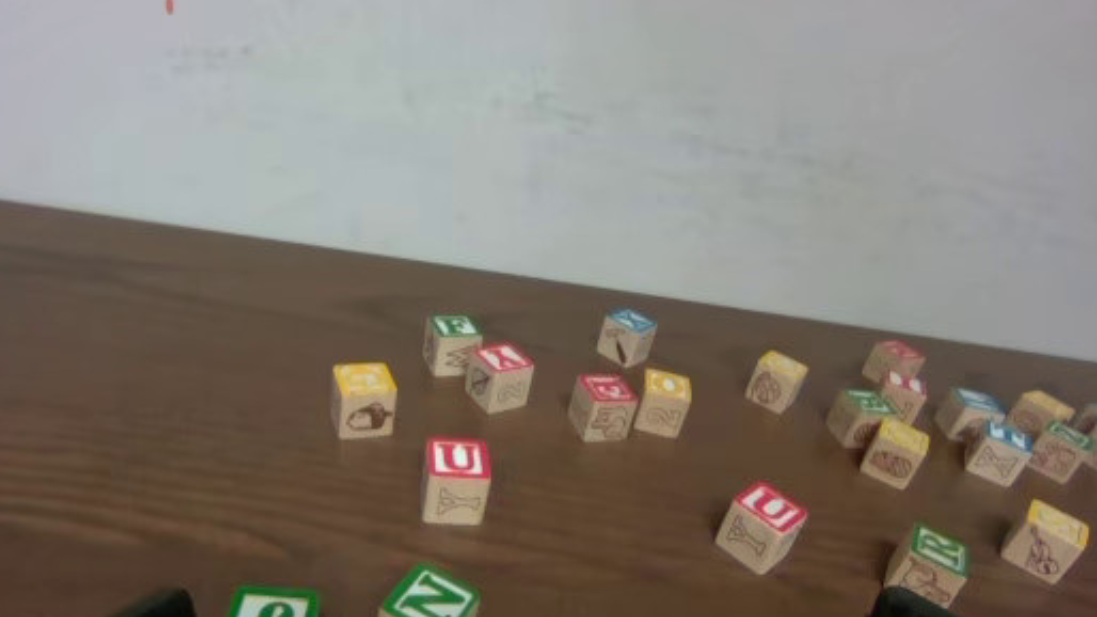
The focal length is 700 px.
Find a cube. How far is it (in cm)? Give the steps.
Pixel: (765, 519)
Opposite edges: (739, 559), (780, 496)
Size in pixels = sqrt((780 - 739)^2 + (559 - 496)^2) = 75 px
True size ≈ 3.9 cm
Distance from the camera = focal length * true size / size in pixels = 700 * 3.9 / 75 = 36.4 cm
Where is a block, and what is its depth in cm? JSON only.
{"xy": [427, 613], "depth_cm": 25.9}
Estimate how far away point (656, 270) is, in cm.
63.6
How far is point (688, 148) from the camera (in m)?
0.578
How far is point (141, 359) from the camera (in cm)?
41.0
